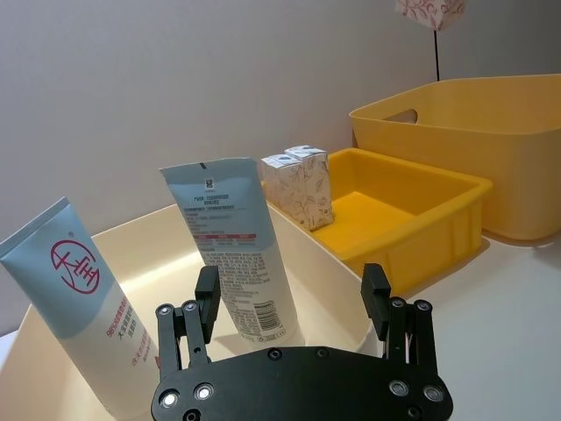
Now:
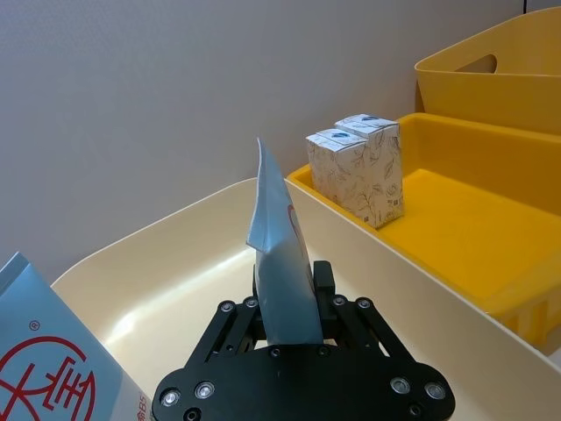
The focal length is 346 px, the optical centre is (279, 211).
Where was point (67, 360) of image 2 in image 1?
[86, 257]
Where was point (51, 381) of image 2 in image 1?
[77, 264]
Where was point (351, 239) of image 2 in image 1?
[280, 228]
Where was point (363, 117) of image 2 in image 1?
[304, 147]
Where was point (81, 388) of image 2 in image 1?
[92, 274]
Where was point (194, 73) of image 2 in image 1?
[180, 107]
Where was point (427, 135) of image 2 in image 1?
[357, 165]
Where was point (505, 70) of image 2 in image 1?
[424, 122]
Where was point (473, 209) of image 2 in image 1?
[383, 219]
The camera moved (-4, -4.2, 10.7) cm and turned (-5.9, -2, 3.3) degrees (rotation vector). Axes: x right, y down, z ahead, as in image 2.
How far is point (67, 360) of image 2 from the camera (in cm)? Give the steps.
Match in image 1: (86, 257)
Lens distortion: small
Without the rotation = (86, 257) rotated by (5.9, 2, -3.3) degrees = (105, 231)
Disparity in y = 231 - 360 = -129 px
Pixels from centre = 231 - 211 = 20 px
Depth = (focal length · move down - pixels from centre · move ahead) / disparity = (346 · (-4.2) - 20 · 10.7) / (-129) = (-1453.2 - 214) / (-129) = -1667.2 / (-129) = 12.9 cm
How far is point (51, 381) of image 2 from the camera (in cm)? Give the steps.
Match in image 1: (77, 264)
Lens distortion: small
Without the rotation = (77, 264) rotated by (5.9, 2, -3.3) degrees = (97, 238)
Disparity in y = 238 - 381 = -143 px
Pixels from centre = 238 - 211 = 27 px
Depth = (focal length · move down - pixels from centre · move ahead) / disparity = (346 · (-4.2) - 27 · 10.7) / (-143) = (-1453.2 - 288.9) / (-143) = -1742.1 / (-143) = 12.2 cm
